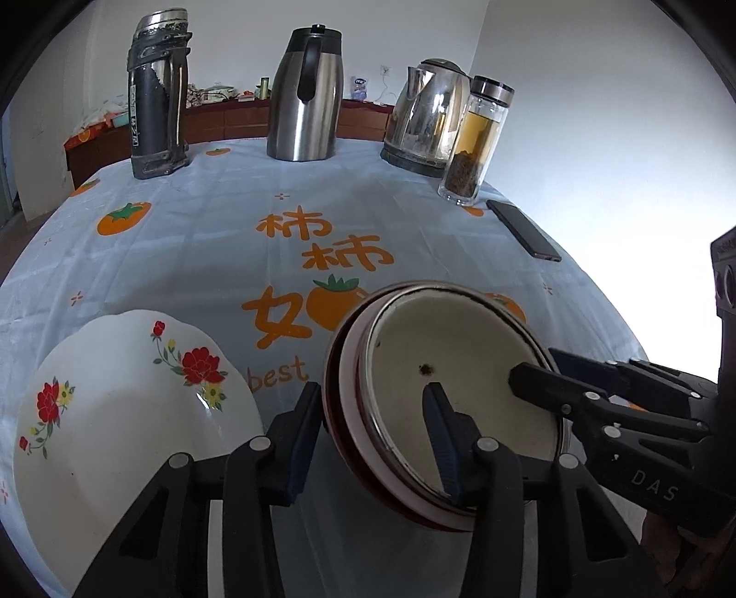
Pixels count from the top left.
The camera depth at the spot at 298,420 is 8.9 cm.
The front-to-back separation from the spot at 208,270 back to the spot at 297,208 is 9.3 cm.
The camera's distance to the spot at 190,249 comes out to 23.2 cm.
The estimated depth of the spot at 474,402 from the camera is 14.2 cm.
